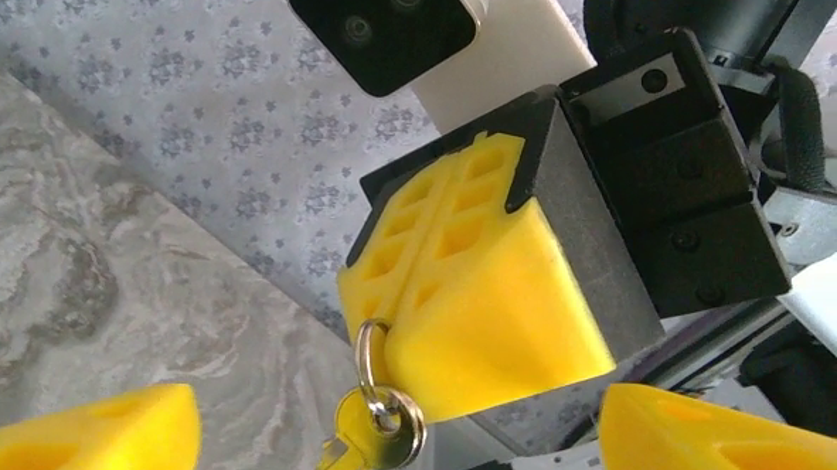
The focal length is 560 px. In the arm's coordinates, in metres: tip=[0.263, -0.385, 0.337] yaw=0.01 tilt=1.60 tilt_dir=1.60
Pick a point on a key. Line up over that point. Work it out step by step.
Key: pixel (363, 446)
Spot straight below the gripper: (398, 415)
Error right in the image ≈ -0.001 m
Error up in the image ≈ -0.002 m
Image right, in the arm's axes = (cos(yaw), sin(yaw)) = (cos(0.01), sin(0.01)) = (1.000, 0.010)
Image up, in the arm's axes = (-sin(yaw), cos(yaw)) = (-0.010, 1.000)
Move = error right * image right + error up * image up = -0.001 * (1.000, 0.010) + (-0.002) * (-0.010, 1.000) = (-0.001, -0.002) m
Target = tip + move = (0.263, -0.385) + (-0.001, -0.002) = (0.262, -0.387) m
Distance to move = sqrt((-0.001)^2 + (-0.002)^2) = 0.002 m
Lined up before the move (within 0.02 m)? 0.002 < 0.02, so yes
